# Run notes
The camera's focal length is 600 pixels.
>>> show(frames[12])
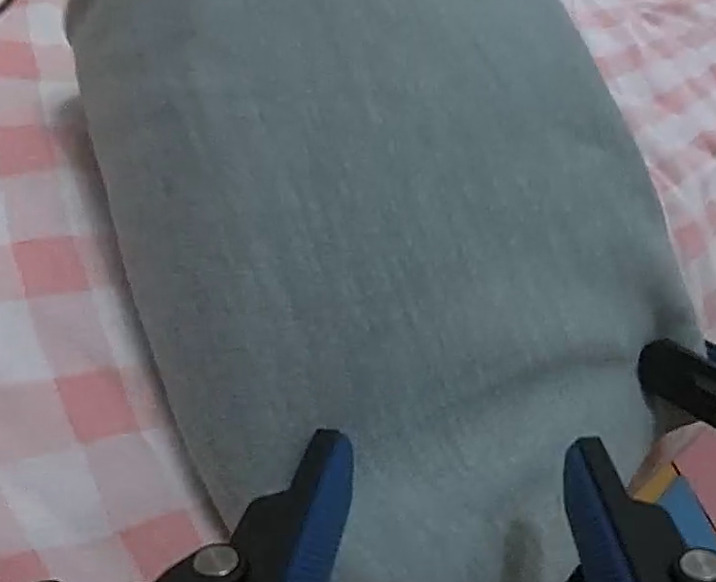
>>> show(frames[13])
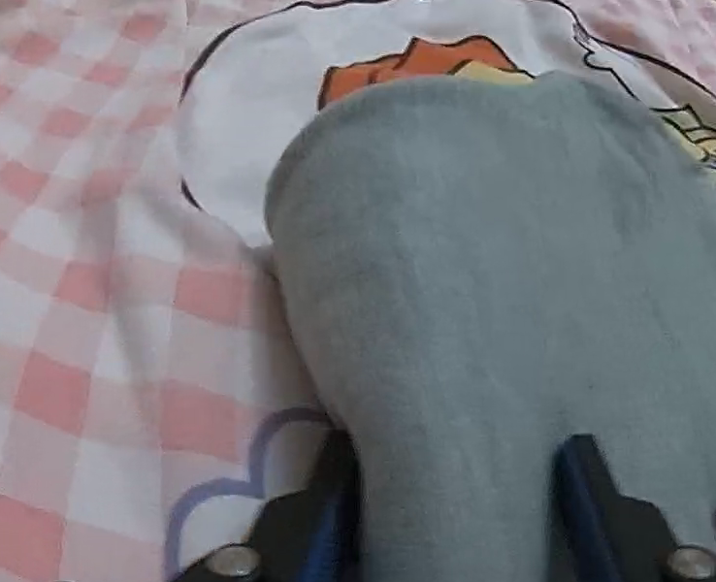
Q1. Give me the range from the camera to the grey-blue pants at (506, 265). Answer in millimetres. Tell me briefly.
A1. 126 mm from the camera.

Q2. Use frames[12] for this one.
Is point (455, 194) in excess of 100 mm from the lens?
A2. Yes.

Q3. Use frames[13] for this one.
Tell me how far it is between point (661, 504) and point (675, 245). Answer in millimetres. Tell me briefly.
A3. About 75 mm, straight-line.

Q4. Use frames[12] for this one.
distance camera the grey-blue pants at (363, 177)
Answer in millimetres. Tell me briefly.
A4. Roughly 138 mm from the viewpoint.

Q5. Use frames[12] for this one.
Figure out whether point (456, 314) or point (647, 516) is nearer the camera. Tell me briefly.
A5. Closer: point (647, 516)

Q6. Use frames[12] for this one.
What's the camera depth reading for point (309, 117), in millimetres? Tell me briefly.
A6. 135 mm from the camera.

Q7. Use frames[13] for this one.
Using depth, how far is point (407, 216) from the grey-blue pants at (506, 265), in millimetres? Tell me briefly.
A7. 25 mm or so.

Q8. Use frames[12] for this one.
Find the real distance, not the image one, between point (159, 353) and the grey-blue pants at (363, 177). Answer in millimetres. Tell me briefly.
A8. Approximately 61 mm.

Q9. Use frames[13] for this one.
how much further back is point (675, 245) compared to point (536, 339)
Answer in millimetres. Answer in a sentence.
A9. It's 31 mm farther away.

